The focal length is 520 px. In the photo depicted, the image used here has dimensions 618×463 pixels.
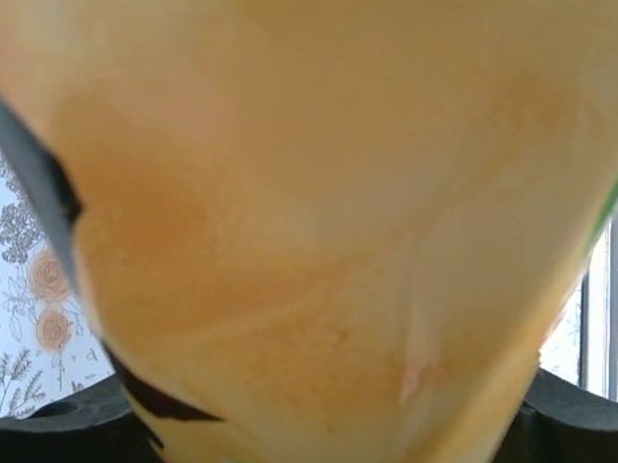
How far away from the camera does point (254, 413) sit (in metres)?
0.062

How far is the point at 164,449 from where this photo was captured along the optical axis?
72mm

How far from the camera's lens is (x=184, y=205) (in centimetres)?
5.5

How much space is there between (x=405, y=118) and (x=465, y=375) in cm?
3.2

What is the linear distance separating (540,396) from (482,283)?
3.4cm

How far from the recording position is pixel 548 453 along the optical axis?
6.4 centimetres

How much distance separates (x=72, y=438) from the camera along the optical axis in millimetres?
58

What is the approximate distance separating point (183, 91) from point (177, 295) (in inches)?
0.86

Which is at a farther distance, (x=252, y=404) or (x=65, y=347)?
(x=65, y=347)

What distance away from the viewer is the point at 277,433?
0.207 feet

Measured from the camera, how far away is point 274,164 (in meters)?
0.053

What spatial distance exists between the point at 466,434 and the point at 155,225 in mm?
48

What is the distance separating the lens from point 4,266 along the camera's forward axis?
41.1cm

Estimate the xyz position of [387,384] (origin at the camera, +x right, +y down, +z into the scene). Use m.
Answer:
(0.009, 0.018, 0.060)

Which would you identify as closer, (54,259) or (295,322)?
(295,322)

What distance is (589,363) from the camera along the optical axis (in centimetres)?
31.8

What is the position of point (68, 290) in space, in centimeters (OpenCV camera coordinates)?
(-18.1, 4.5, 39.7)

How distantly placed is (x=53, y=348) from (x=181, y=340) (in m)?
0.384

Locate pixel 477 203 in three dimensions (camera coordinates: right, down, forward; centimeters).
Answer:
(1.8, -0.3, 5.4)

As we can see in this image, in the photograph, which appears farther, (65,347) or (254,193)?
(65,347)
